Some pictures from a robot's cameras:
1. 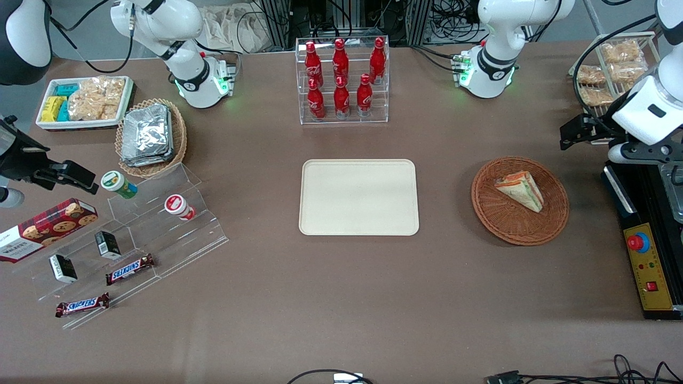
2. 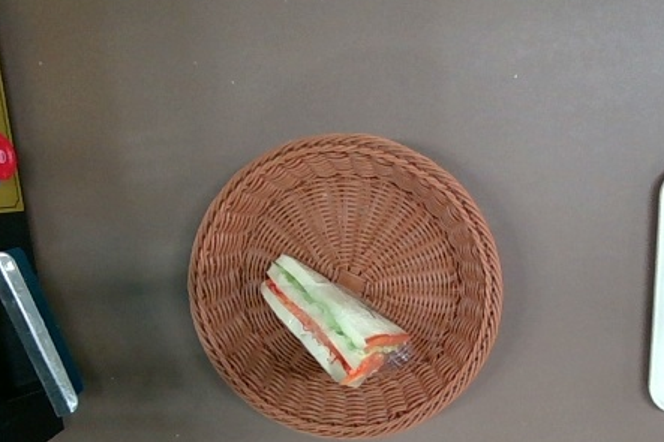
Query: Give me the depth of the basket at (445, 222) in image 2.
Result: 552 millimetres.
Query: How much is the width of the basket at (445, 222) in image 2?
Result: 292 millimetres.
